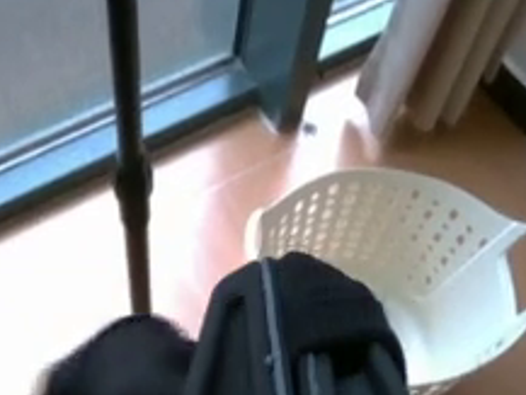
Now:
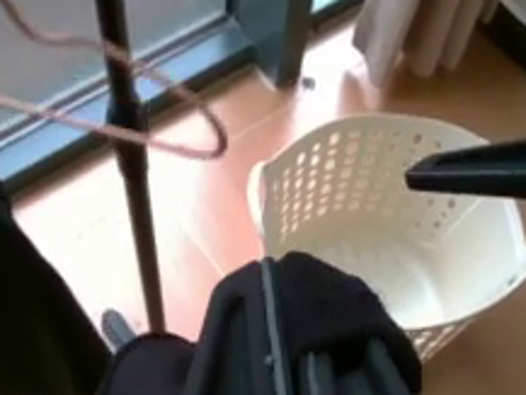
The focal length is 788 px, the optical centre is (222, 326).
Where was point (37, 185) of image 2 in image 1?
[33, 211]
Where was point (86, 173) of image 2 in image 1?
[81, 203]
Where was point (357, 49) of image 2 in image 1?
[360, 100]
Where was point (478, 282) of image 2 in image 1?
[467, 342]
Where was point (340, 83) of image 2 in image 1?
[341, 132]
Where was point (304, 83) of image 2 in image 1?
[305, 128]
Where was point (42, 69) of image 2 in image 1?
[47, 96]
